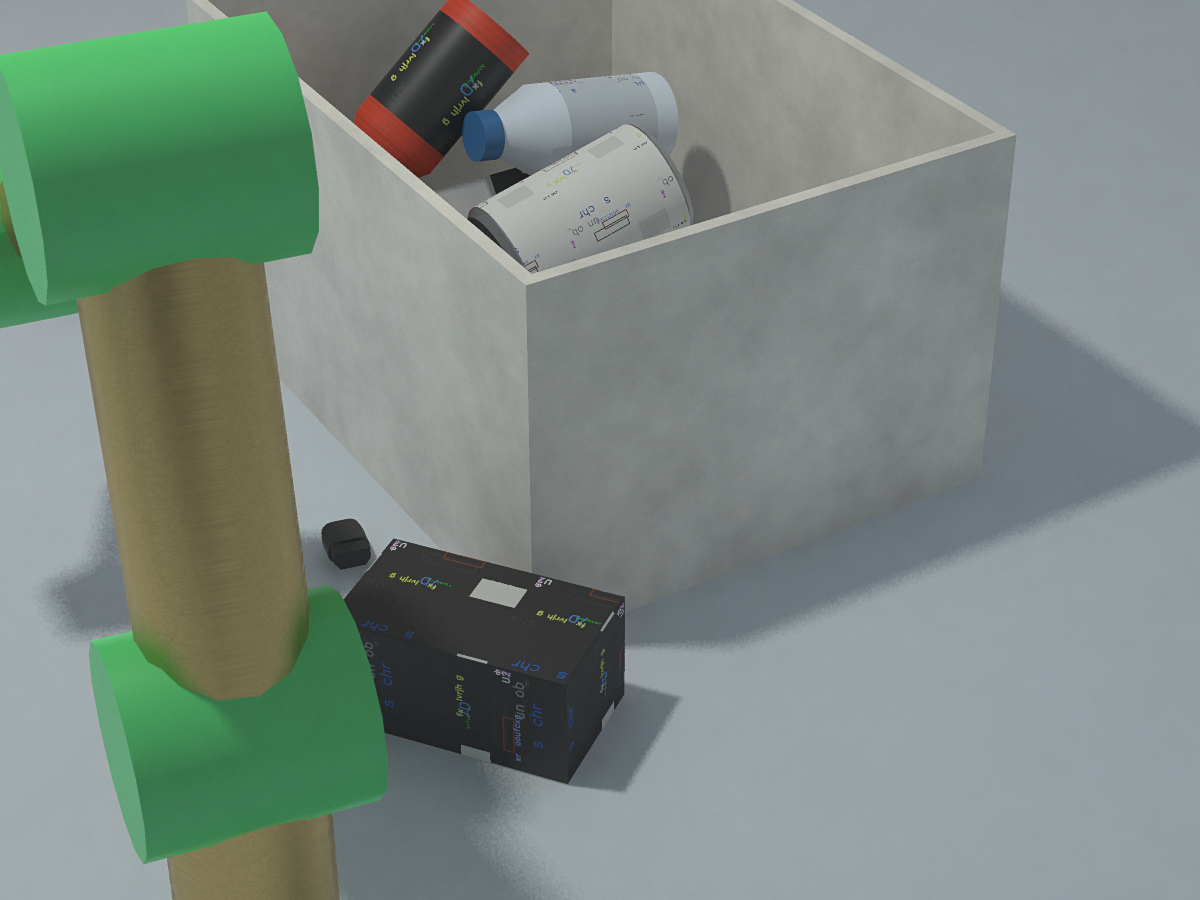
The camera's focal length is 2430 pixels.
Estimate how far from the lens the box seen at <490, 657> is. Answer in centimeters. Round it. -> 117
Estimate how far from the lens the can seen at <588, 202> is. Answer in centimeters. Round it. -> 134
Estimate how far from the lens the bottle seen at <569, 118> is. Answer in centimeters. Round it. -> 145
